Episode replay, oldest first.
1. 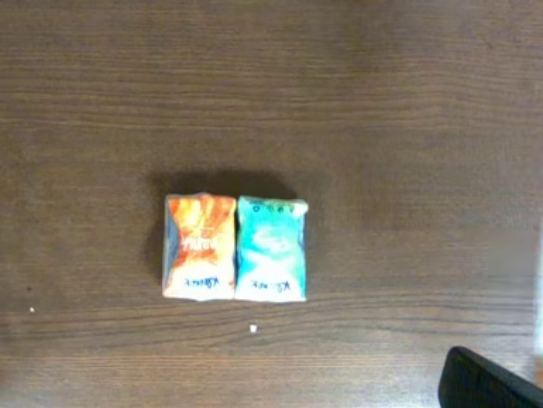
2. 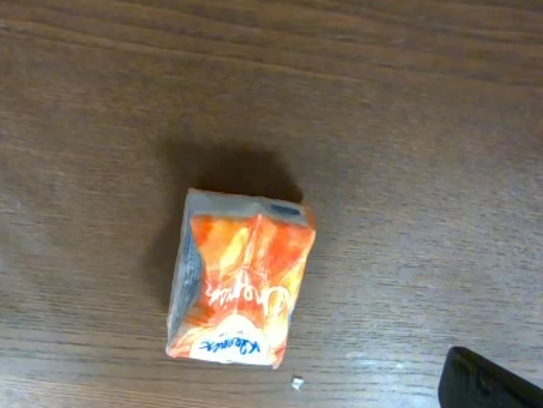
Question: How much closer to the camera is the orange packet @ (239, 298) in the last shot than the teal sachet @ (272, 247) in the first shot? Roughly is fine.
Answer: 5 inches

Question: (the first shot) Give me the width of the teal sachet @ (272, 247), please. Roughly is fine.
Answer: 2 inches

